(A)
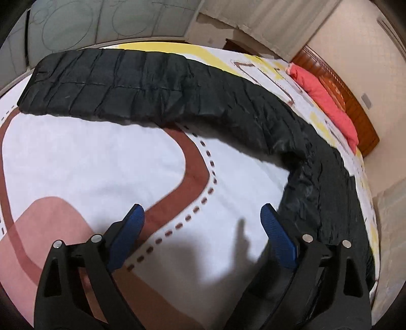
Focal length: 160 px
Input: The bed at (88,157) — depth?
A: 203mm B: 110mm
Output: B
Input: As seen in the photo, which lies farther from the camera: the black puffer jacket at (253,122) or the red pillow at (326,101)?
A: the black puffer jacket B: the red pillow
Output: B
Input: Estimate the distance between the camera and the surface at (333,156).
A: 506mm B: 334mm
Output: B
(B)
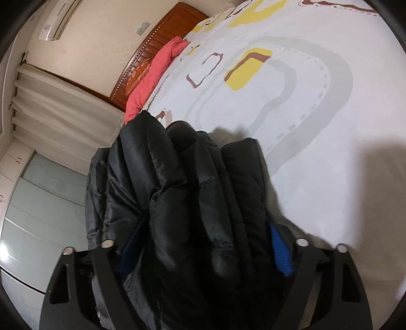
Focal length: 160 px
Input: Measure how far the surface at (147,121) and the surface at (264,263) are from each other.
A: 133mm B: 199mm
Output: A
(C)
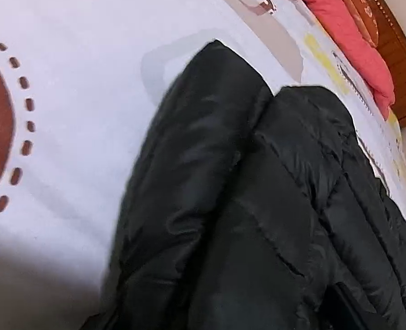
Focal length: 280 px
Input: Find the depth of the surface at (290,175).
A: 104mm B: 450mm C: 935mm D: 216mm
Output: A
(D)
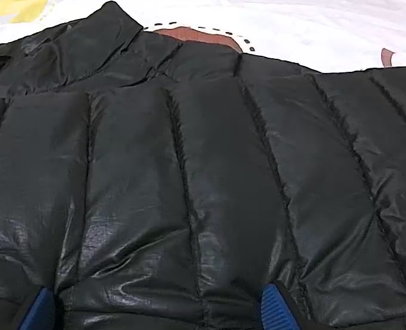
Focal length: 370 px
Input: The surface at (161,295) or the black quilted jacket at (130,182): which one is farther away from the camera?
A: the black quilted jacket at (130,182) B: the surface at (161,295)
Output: A
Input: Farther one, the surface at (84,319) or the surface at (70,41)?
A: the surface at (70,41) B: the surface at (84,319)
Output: A
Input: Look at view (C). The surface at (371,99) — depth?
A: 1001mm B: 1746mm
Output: A
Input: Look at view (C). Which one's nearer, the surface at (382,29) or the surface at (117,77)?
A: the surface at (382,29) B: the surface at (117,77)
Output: B
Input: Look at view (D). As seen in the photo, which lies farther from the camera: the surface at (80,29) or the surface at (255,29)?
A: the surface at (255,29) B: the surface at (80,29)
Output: A
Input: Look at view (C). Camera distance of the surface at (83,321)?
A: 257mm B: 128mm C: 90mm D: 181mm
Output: C
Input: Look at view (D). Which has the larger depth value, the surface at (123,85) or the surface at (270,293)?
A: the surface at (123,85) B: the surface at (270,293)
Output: A
